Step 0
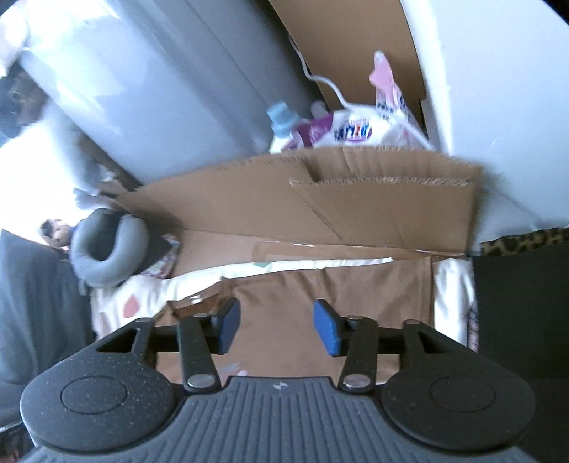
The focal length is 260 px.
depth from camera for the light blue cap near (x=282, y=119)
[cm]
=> Close to 41.5 centimeters.
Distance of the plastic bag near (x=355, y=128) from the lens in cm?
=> It's 32.6 centimeters away.
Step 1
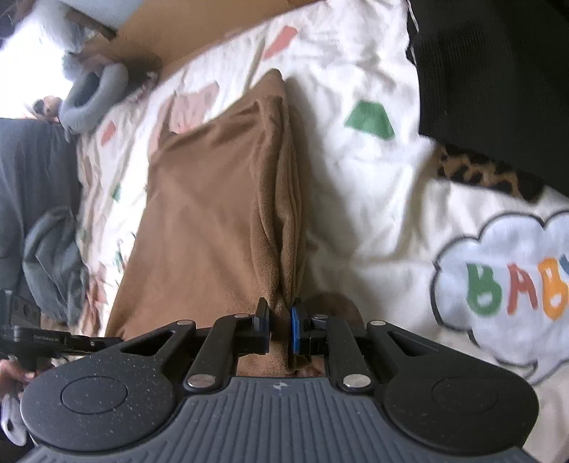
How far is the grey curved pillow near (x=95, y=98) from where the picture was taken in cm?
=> Roughly 56.9 centimeters.
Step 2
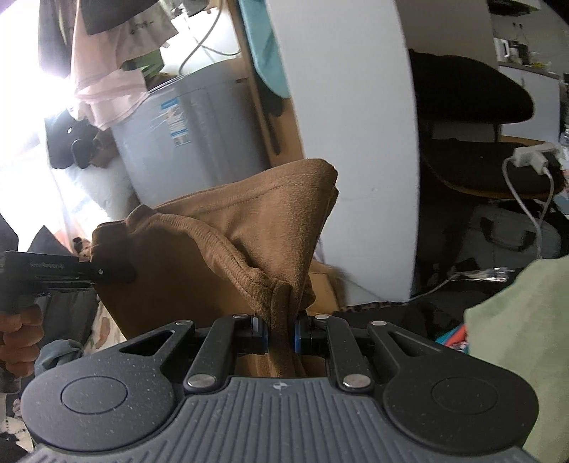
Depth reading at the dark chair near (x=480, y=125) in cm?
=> Roughly 73.5 centimeters.
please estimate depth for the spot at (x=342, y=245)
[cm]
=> About 64.6 centimeters.
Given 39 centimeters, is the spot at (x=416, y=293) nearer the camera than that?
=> nope
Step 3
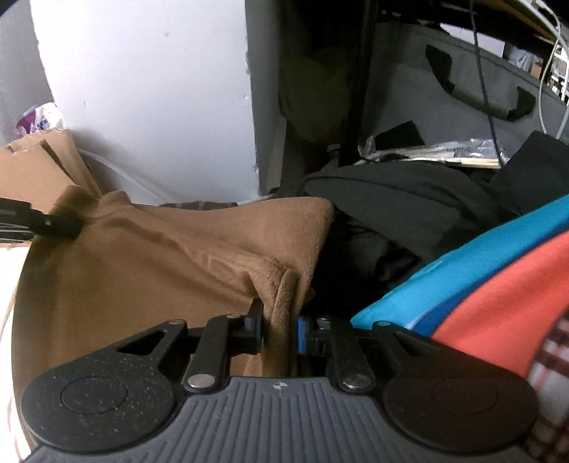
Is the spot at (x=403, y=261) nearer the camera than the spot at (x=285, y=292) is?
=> nope
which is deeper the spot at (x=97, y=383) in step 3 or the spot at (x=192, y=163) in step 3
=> The spot at (x=192, y=163) in step 3 is further away.
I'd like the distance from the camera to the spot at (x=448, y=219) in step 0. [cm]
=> It's roughly 28.6 centimeters from the lens.
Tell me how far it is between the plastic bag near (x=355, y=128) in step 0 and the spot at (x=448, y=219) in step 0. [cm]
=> I'd say 17.2 centimeters.
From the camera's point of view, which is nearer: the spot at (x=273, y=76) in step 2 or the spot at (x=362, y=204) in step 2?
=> The spot at (x=362, y=204) in step 2.
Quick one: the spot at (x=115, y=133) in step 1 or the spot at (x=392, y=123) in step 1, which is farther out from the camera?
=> The more distant is the spot at (x=115, y=133) in step 1.
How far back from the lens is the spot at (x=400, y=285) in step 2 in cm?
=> Its depth is about 65.3 centimeters.
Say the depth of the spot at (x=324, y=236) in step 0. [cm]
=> Approximately 48.7 centimeters.
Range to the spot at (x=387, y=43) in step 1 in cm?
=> Looks like 23.0 centimeters.
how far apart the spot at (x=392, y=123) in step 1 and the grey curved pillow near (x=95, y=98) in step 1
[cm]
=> Roughly 81.2 centimeters in a straight line.
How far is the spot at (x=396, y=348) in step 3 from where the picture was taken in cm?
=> 6.8 centimeters or so.
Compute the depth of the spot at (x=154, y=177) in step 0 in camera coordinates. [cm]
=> Roughly 63.8 centimeters.
